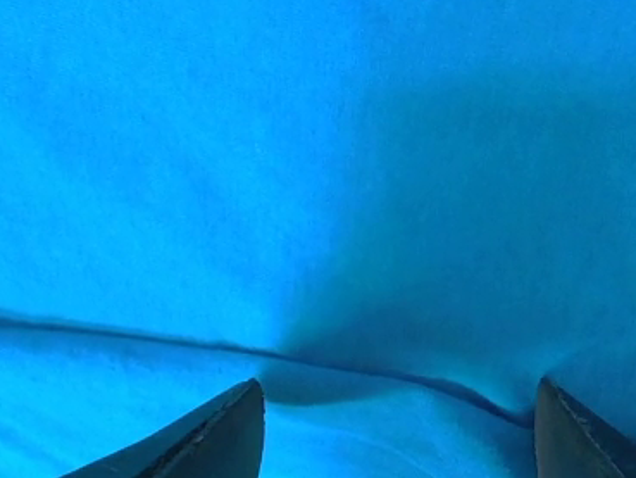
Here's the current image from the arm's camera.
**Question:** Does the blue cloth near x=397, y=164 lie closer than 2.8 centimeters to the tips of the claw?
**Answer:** Nope.

